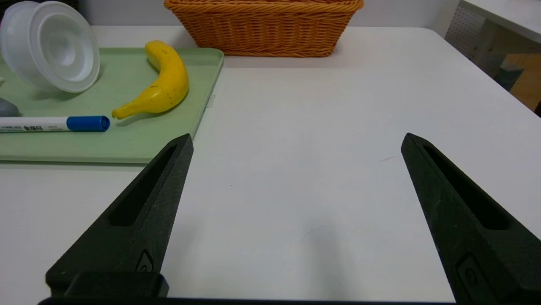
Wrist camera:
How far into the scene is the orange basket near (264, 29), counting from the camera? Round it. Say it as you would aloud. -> forty-one centimetres
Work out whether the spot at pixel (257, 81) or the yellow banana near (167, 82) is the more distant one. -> the spot at pixel (257, 81)
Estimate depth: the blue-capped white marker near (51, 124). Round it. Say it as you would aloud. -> twenty-nine centimetres
